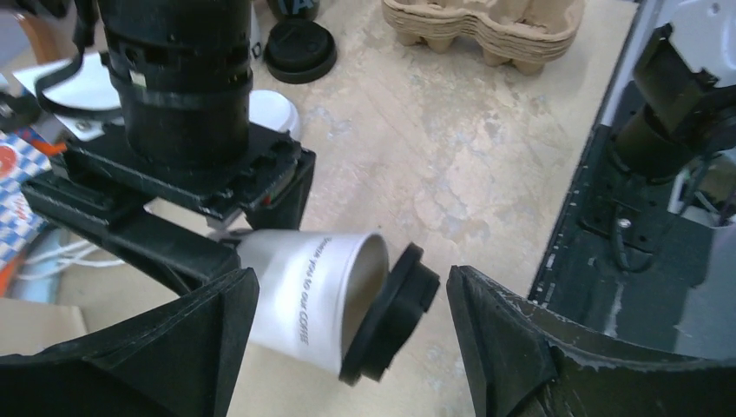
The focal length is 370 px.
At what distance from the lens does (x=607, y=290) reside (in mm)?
324

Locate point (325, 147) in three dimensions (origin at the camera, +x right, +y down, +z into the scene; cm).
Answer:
(-5.2, -7.1, 41.0)

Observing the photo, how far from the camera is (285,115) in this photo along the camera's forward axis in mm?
400

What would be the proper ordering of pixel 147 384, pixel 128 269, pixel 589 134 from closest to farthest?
pixel 147 384, pixel 128 269, pixel 589 134

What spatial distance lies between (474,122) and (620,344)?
368mm

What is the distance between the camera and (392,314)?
0.572ft

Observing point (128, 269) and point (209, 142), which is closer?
point (209, 142)

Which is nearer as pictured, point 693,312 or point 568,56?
point 693,312

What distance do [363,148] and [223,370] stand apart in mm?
317

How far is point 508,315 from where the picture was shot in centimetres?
9.3

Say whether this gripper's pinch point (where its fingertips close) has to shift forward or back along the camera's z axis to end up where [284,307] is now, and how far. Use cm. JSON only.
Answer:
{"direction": "forward", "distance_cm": 4.1}

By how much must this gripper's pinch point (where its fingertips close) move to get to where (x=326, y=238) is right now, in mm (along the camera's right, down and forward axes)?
(-18, -11, 54)

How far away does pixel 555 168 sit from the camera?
38.5 centimetres

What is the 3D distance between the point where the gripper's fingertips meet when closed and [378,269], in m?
0.069

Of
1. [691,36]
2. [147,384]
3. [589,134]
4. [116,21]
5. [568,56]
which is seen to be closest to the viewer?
[147,384]

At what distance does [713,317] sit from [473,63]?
0.344 metres

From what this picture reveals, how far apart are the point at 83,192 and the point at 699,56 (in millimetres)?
368

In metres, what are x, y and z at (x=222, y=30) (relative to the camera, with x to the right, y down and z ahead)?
(-0.060, -0.072, 0.147)

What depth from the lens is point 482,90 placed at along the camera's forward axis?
0.433 metres

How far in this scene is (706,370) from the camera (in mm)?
41

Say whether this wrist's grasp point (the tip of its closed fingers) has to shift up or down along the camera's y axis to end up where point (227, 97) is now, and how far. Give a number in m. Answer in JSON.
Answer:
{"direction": "up", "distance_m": 0.075}

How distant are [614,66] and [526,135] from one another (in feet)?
0.512

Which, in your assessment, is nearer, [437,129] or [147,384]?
[147,384]

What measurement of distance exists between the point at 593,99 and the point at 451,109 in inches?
6.35

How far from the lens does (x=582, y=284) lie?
0.329 m

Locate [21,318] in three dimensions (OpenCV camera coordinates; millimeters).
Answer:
(-274, 82, 288)

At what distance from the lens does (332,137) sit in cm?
41.5
